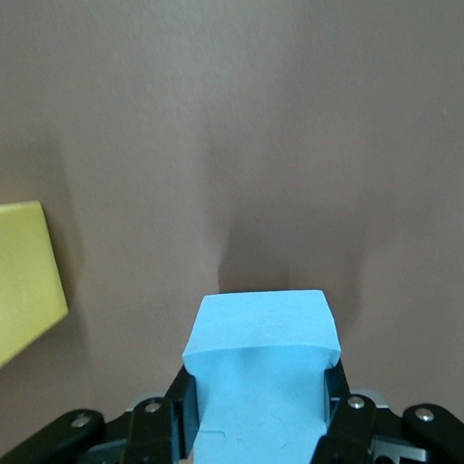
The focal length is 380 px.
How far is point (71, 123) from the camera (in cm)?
18.3
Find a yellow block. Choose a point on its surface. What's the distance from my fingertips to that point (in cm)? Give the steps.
Where the fingertips would meet: pixel (263, 369), depth ≈ 16.4 cm
Yellow block: pixel (14, 285), depth ≈ 17.0 cm
Ahead = object depth − fingertip depth = 17.0 − 16.4 = 0.6 cm
Right of the fingertips ≈ -11.5 cm
Down from the fingertips ≈ -3.6 cm
Distance = √(ahead² + right² + down²) = √(0.6² + (-11.5)² + (-3.6)²) = 12.1 cm
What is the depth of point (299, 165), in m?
0.191
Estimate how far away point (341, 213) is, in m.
0.197
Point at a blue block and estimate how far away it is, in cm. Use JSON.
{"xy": [261, 372], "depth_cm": 13.1}
